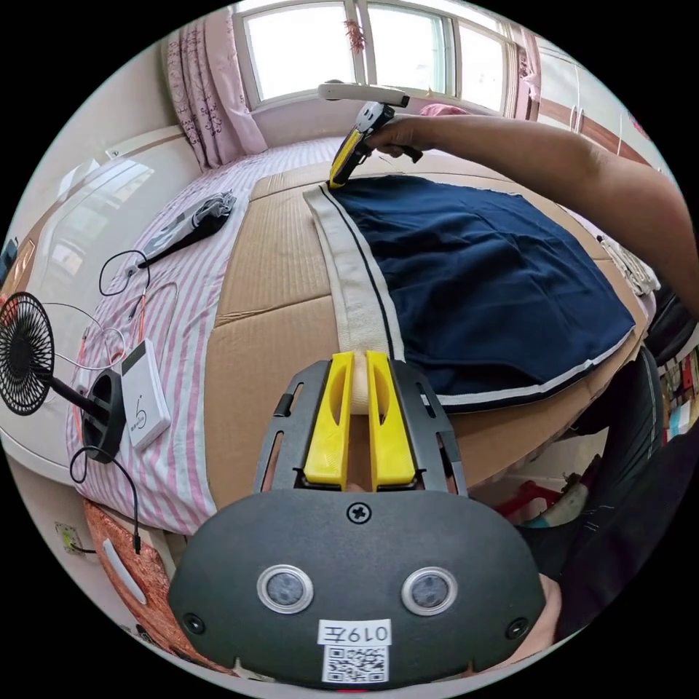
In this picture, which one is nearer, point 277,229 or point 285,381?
point 285,381

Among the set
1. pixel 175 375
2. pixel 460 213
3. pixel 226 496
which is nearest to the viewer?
pixel 226 496

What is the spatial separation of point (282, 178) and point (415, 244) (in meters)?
1.25

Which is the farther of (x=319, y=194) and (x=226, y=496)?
(x=319, y=194)

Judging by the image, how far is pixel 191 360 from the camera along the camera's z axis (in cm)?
47.9

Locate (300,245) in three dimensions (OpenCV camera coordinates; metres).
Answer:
(-0.174, -0.361, 0.598)

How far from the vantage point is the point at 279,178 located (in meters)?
1.04

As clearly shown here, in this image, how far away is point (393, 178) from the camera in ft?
2.46

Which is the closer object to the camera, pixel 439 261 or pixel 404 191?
pixel 439 261

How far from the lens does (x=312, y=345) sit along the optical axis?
424mm

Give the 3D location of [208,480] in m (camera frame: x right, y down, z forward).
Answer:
(-0.309, 0.265, 0.320)

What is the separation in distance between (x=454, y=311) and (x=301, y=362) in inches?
13.69

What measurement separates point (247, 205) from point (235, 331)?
3.235ft

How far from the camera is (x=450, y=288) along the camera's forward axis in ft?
1.42

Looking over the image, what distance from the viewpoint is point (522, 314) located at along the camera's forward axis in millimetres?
394

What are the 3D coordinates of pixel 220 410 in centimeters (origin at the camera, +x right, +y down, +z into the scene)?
(-28.8, 11.7, 37.7)

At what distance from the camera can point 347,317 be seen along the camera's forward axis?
0.44m

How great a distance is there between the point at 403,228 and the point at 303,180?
0.90 metres

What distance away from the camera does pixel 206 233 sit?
79.3cm

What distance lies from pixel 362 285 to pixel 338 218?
33.8 centimetres

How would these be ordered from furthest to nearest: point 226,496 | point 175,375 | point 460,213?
point 460,213 → point 175,375 → point 226,496

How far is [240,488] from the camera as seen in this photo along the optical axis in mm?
305

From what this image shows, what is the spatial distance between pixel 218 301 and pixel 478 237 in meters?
0.83
